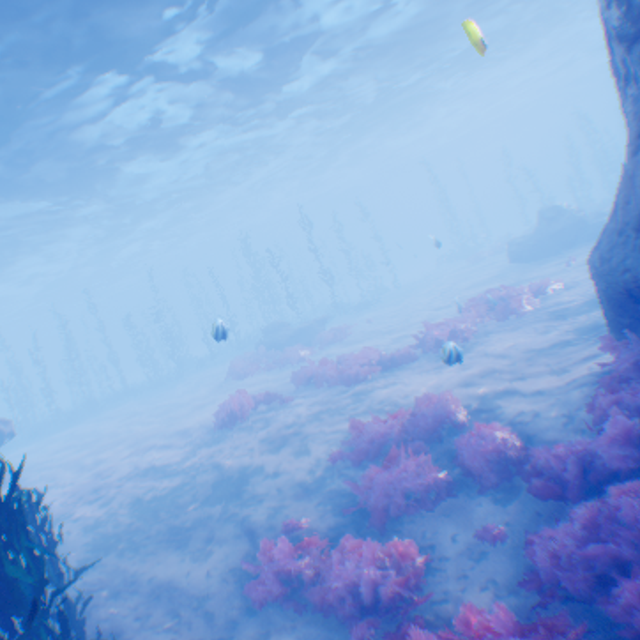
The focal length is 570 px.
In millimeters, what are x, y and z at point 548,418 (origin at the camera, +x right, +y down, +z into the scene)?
(3602, 1564, 10091)

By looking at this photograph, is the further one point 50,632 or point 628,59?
point 628,59

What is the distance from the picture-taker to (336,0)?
2135 centimetres

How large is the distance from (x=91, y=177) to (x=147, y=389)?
15.5m

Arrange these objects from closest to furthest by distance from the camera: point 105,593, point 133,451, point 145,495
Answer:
point 105,593 → point 145,495 → point 133,451

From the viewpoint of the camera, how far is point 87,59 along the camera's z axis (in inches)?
680

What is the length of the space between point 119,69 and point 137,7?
3591 mm

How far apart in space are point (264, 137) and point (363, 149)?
21334mm

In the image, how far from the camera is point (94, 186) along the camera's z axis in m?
30.8

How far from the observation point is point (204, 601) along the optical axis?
913 centimetres

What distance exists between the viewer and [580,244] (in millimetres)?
29140

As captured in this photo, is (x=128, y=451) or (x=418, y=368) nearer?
(x=418, y=368)

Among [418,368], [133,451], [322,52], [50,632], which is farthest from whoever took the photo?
[322,52]

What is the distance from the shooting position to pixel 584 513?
7606 mm

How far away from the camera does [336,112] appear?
123ft

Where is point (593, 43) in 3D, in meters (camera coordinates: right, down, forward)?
(22.08, -23.13, 50.51)

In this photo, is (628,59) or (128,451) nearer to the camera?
(628,59)

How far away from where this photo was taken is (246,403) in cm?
1726

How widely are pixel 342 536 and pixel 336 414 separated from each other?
505 centimetres

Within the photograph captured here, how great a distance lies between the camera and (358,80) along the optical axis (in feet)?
107

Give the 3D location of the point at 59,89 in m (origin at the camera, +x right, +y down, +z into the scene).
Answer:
(-9.20, -8.15, 18.33)

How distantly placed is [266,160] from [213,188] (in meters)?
5.18

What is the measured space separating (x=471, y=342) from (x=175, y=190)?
2918cm
